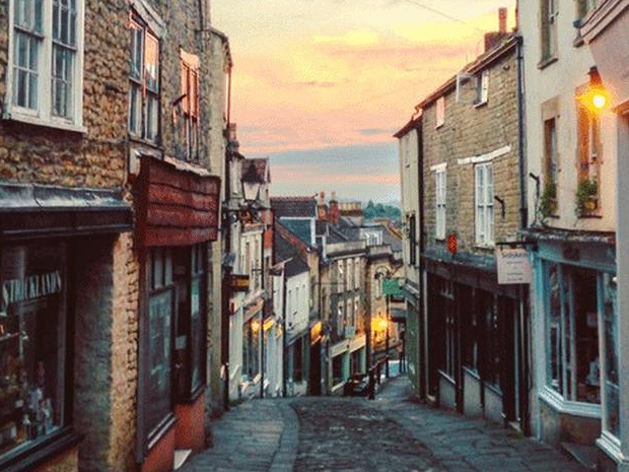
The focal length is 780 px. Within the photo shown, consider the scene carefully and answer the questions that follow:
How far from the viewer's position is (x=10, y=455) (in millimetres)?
7186

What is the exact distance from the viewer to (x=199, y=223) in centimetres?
1240

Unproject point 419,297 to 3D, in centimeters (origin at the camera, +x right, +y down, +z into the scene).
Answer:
(322, 190, 2388)

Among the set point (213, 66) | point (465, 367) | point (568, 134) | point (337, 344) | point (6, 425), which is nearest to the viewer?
point (6, 425)

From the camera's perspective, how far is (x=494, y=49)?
1570cm

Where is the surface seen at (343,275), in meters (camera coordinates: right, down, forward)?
(2.04, 2.79, 54.89)

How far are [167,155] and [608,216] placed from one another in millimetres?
6327

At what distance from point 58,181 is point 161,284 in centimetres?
368

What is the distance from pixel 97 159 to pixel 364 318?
51281 mm

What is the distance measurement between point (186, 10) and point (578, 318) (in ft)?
26.5

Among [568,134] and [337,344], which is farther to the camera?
[337,344]

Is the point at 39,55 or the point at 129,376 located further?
the point at 129,376

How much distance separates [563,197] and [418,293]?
1208 centimetres

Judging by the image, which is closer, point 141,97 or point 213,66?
point 141,97

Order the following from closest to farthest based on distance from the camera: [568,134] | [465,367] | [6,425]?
[6,425] → [568,134] → [465,367]

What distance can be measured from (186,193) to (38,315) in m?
3.96

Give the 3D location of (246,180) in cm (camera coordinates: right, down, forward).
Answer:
(-183, -149, 2094)

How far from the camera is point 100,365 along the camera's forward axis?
29.1 feet

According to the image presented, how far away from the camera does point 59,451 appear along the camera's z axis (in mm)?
7900

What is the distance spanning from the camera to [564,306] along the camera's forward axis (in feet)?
40.6

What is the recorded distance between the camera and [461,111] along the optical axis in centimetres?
1859

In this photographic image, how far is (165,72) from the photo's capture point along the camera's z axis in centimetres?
1156

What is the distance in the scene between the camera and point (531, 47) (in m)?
13.9
